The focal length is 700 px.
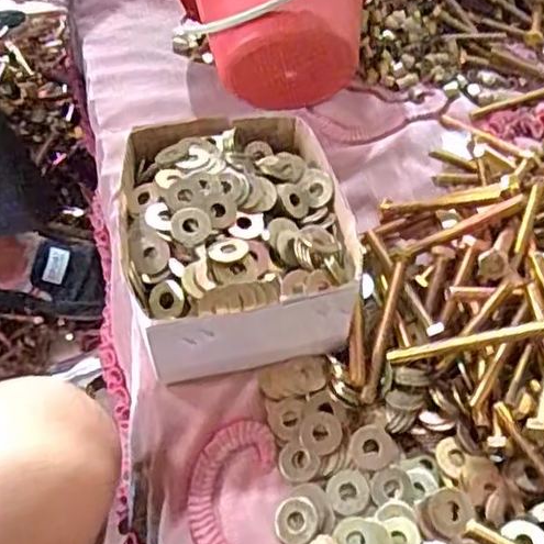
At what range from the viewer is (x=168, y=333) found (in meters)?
0.413

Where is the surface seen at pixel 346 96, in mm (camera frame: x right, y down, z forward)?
(69, -163, 633)

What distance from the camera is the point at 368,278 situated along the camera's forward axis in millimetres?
493

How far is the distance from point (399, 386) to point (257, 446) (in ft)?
0.307

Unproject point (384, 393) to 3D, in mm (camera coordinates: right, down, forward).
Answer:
(70, 74, 442)

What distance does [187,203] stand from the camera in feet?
1.466

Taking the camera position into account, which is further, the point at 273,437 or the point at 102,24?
the point at 102,24

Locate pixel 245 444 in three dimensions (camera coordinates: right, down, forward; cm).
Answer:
(-1.6, 10.2, 43.7)

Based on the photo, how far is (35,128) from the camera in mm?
982

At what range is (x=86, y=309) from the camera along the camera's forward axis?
0.961 metres

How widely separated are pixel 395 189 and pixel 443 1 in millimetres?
247

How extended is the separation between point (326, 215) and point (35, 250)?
0.564 meters

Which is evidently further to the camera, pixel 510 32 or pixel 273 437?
pixel 510 32

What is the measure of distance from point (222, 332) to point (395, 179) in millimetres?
228

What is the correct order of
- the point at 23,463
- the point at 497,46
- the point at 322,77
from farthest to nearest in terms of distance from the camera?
the point at 497,46 > the point at 322,77 > the point at 23,463

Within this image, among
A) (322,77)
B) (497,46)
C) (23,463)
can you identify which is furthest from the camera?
(497,46)

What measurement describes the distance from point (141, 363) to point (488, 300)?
229 mm

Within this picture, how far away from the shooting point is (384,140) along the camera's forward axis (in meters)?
0.597

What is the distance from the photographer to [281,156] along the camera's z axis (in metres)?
0.512

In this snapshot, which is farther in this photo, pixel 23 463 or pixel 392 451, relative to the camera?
pixel 392 451

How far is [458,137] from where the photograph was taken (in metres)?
0.605

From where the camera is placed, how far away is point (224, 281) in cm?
43.5

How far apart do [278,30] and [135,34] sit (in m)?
0.218
